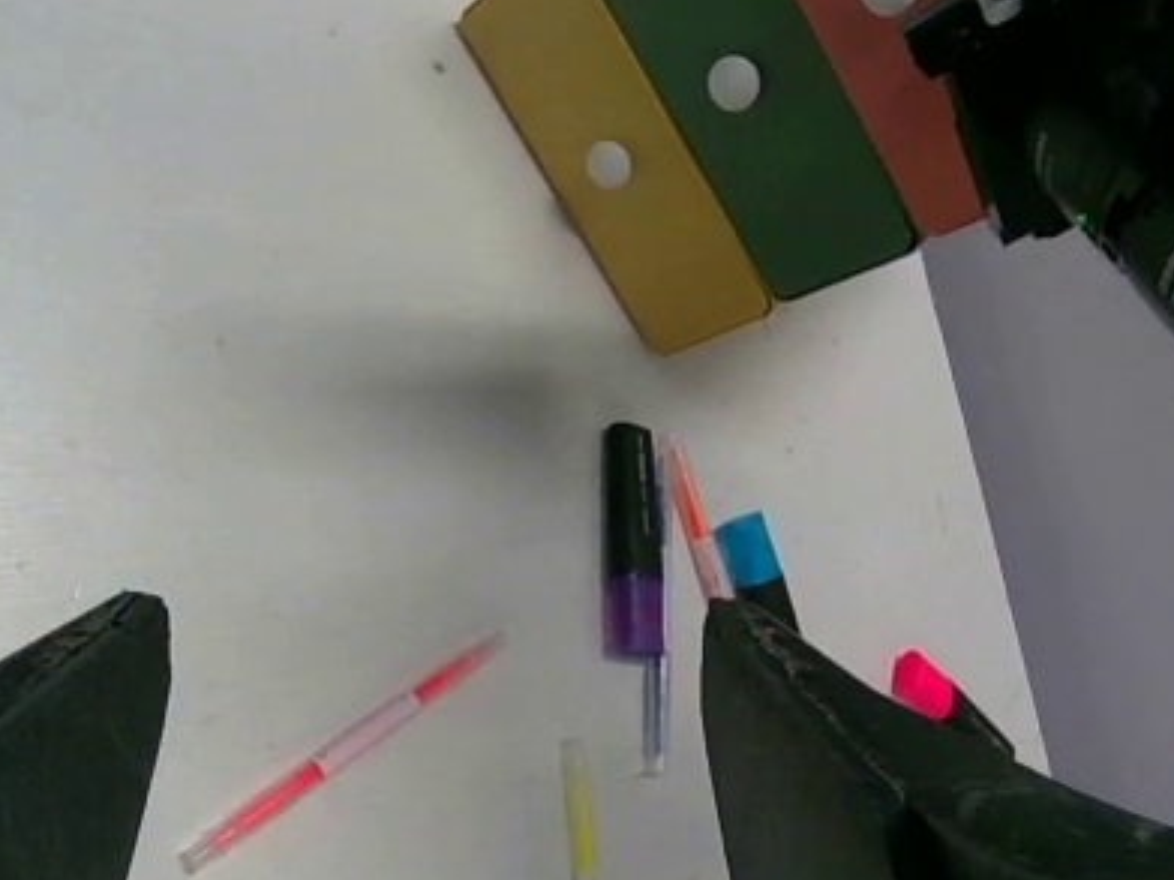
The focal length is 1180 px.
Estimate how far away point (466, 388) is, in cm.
49.8
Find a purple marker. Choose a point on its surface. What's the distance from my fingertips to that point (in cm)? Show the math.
Where the fingertips would meet: pixel (430, 622), depth ≈ 14.9 cm
Purple marker: pixel (632, 500), depth ≈ 52.5 cm
Forward = object depth - fingertip depth = 52.5 - 14.9 = 37.6 cm
Right of the fingertips ≈ 7.6 cm
Down from the fingertips ≈ -1.2 cm
Total distance = sqrt(forward^2 + right^2 + down^2) = sqrt(37.6^2 + 7.6^2 + (-1.2)^2) = 38.4 cm
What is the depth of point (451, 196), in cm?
51.9
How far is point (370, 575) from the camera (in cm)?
44.5
